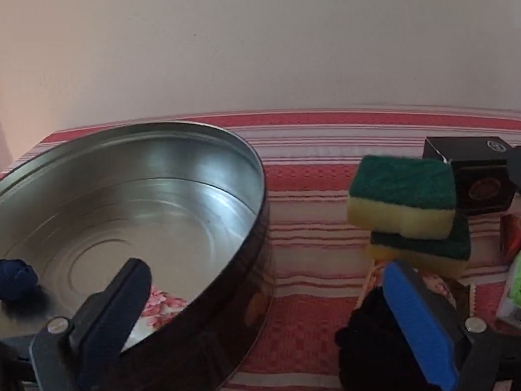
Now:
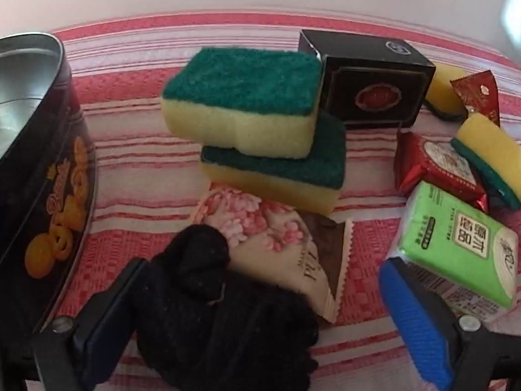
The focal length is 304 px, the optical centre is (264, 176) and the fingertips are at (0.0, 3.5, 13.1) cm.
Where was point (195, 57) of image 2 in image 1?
[360, 162]
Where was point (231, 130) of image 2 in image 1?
[398, 220]
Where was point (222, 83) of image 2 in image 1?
[393, 186]
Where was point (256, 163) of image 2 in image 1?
[411, 244]
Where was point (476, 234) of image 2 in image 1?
out of view
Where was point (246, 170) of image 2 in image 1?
[404, 249]
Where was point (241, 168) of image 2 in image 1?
[400, 247]
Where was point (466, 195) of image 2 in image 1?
out of view
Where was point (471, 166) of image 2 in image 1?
out of view
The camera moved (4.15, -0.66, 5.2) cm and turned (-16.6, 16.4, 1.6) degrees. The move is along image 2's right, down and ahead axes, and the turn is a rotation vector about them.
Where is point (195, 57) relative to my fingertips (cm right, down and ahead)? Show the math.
In image 1: (360, 162)
Lens distortion: too large to triangulate
Depth by eye ≈ 13.5 cm
Right of the camera ≈ -3.3 cm
Down from the camera ≈ -5.7 cm
Offset = (right, down, depth) - fingertips = (-3.3, -5.7, 13.5) - (0.0, 3.5, 13.1) = (-3.3, -9.2, 0.4) cm
Is that point where the fingertips would close? no
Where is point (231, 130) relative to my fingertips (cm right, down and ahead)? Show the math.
In image 1: (398, 220)
Lens distortion: too large to triangulate
Depth by eye ≈ 12.1 cm
Right of the camera = (x - centre x) * depth / focal length = (231 - 264) * 12.1 / 304 = -1.3 cm
Down from the camera = (y - centre y) * depth / focal length = (130 - 176) * 12.1 / 304 = -1.8 cm
Offset = (right, down, depth) - fingertips = (-1.3, -1.8, 12.1) - (0.0, 3.5, 13.1) = (-1.3, -5.3, -1.0) cm
Is that point where the fingertips would close? no
